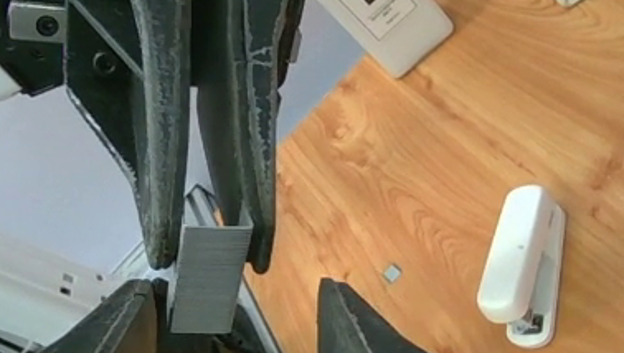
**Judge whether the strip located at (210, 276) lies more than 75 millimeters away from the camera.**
Yes.

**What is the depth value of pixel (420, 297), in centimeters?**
Around 55.8 centimeters.

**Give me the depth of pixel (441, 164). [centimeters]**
Around 61.9 centimeters.

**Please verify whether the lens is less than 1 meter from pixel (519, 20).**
Yes.

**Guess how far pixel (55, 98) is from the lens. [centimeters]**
Around 73.2 centimeters.

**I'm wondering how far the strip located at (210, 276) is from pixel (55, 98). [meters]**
Around 0.662 meters.

